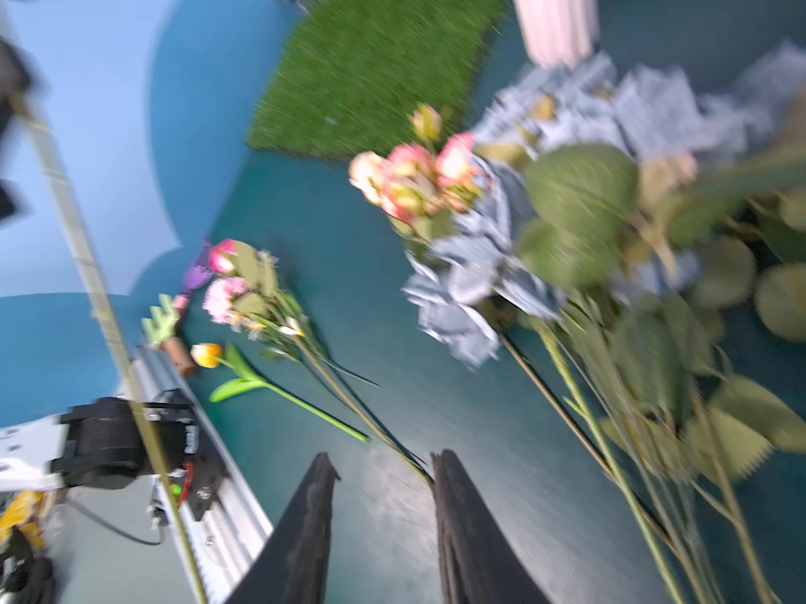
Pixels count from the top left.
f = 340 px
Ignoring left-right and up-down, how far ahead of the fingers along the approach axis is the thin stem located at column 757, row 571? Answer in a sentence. Looking down the gripper's axis, the fingertips are behind the thin stem located at column 757, row 571 by 3.6 centimeters.
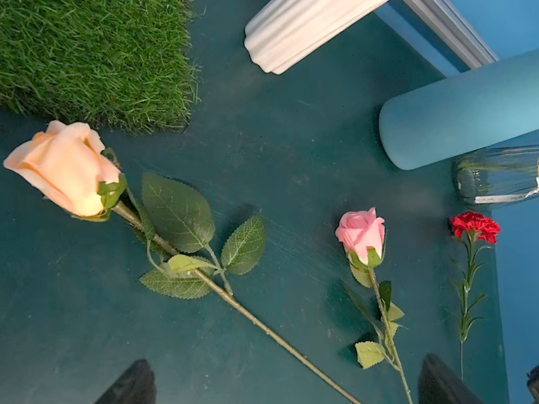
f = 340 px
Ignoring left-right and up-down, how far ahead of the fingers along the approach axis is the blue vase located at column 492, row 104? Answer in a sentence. Looking down the gripper's axis, the fingertips are behind the blue vase located at column 492, row 104 by 28.7 centimeters.
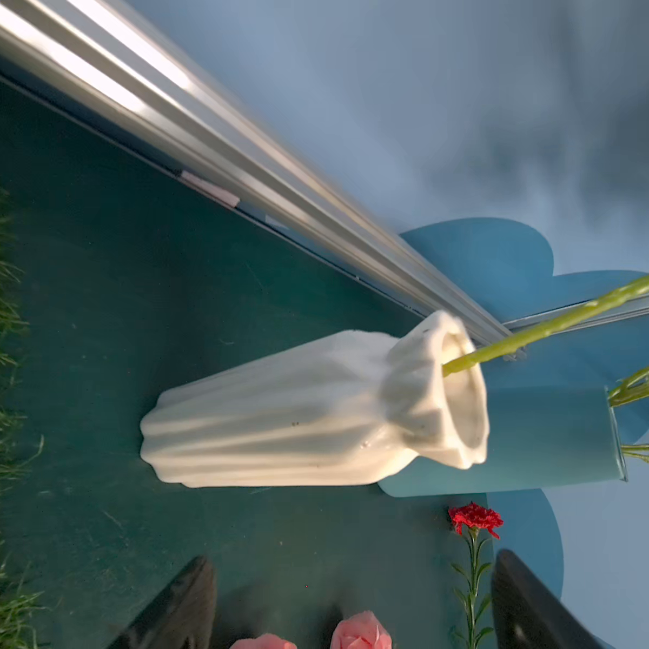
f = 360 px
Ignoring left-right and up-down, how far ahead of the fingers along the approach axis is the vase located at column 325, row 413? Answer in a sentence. Looking down the gripper's axis, the fingertips are behind the vase located at column 325, row 413 by 3.9 centimeters.
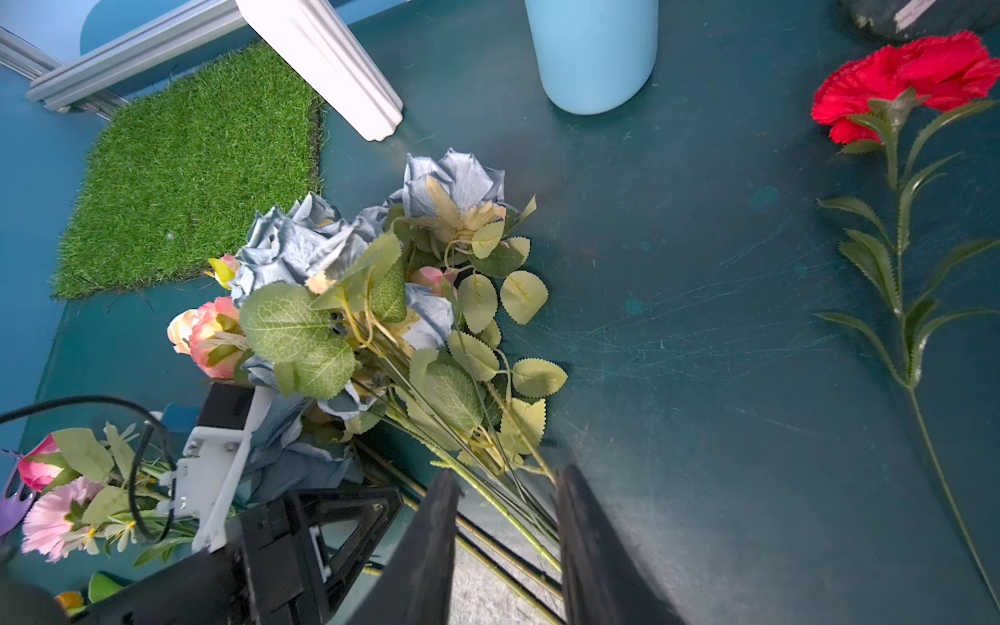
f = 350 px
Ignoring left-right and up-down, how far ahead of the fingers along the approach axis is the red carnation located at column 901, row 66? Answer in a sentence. Looking down the gripper's axis, the fingertips are behind the red carnation located at column 901, row 66 by 17.1 centimeters.
